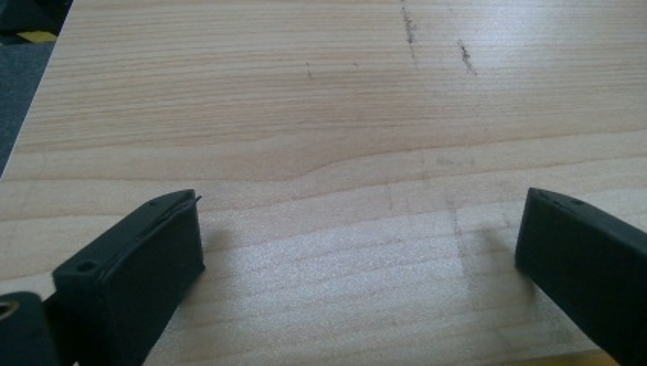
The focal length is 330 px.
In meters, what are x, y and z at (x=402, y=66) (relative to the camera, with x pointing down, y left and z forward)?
(-0.048, -0.032, 0.135)

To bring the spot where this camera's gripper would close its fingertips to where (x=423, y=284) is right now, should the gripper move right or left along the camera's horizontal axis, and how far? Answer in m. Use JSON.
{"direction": "right", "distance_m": 0.020}

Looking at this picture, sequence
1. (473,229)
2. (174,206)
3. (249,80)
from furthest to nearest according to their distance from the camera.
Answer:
(249,80) > (473,229) > (174,206)

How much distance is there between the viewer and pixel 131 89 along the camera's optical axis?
131 millimetres

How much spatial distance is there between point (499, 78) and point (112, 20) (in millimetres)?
169

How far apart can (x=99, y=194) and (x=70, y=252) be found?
0.020 m

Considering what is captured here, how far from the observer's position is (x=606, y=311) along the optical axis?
0.208ft

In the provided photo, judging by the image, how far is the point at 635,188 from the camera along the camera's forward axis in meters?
0.110

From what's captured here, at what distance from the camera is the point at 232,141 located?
120 millimetres

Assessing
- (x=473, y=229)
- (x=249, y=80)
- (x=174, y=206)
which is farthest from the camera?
(x=249, y=80)

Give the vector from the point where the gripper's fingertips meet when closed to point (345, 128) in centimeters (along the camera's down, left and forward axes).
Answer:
(-2.7, 0.2, 0.8)

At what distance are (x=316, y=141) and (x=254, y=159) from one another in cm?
2.3

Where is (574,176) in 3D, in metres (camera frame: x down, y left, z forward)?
(-0.002, -0.086, 0.112)

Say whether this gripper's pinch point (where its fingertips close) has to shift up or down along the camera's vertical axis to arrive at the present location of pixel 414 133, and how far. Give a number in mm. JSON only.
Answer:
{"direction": "up", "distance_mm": 26}

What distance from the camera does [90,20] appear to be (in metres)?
0.148

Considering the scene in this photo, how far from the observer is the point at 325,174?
113mm

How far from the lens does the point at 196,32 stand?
0.144 m

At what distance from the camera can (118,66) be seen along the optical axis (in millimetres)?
136

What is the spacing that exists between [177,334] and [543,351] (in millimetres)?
100

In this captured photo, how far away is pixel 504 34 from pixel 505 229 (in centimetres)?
9.0

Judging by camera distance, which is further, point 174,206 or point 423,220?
point 423,220

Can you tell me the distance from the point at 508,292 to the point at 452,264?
17mm

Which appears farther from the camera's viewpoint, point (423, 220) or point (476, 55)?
point (476, 55)

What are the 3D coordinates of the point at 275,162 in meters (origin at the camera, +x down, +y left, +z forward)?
(-0.007, 0.017, 0.116)

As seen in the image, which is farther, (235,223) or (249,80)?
(249,80)

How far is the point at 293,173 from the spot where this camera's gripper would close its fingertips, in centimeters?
2.3

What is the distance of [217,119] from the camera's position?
0.124 meters
